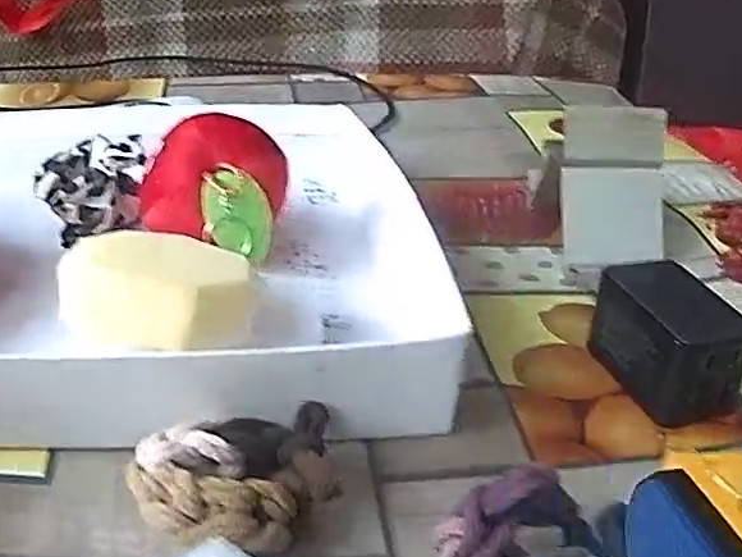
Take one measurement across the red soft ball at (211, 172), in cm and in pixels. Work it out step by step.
True size ≈ 6.5 cm
Edges: (140, 192), (283, 154)
Size in pixels = √((283 - 140)² + (192 - 154)²) = 148 px
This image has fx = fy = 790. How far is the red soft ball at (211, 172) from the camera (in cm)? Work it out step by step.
Distance from the camera = focal length · true size / size in pixels = 790 · 6.5 / 148 = 34.7 cm
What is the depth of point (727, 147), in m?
0.717
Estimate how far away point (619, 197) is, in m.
0.365
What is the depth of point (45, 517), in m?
0.218
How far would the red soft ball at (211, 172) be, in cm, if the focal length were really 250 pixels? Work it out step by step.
Distance from the camera = focal length · true size / size in pixels = 250 · 6.5 / 148 = 11.0 cm
